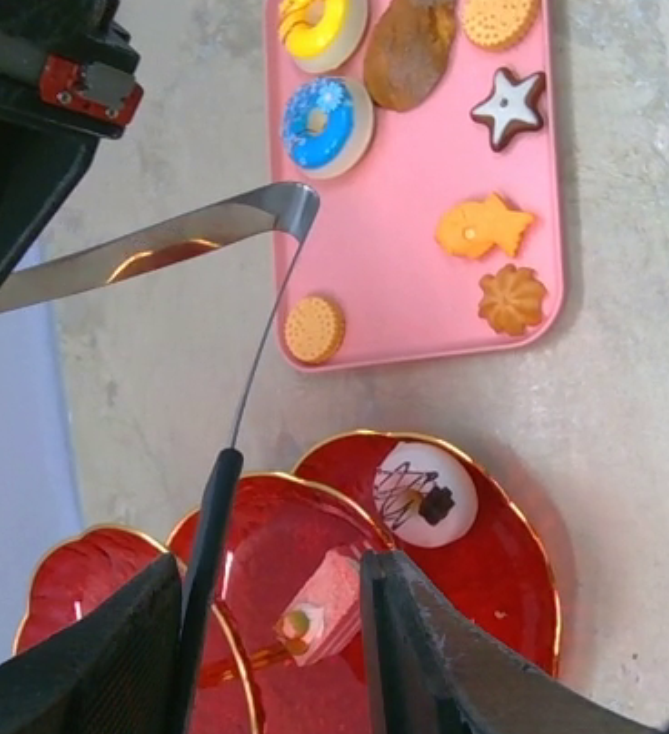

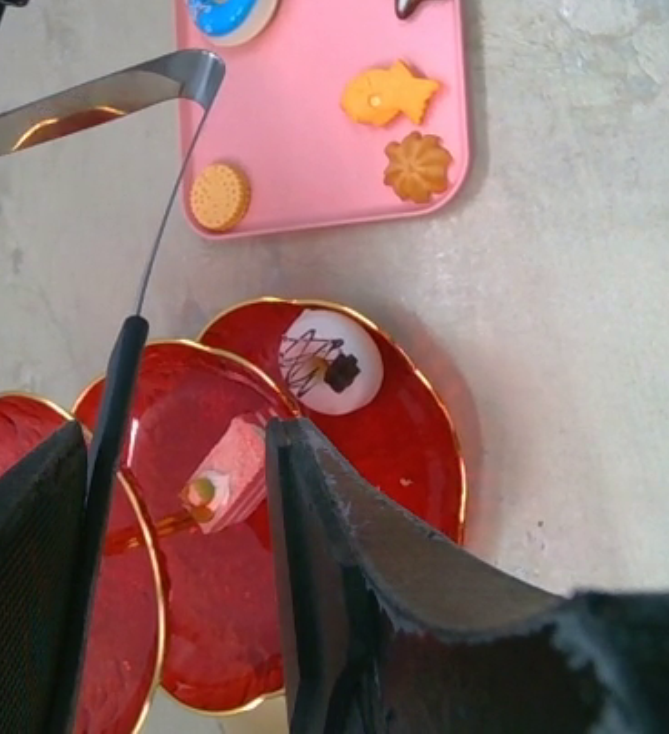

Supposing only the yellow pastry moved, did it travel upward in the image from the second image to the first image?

no

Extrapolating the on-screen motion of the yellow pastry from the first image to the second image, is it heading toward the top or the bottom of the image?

the top

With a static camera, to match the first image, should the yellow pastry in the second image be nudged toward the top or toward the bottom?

toward the bottom

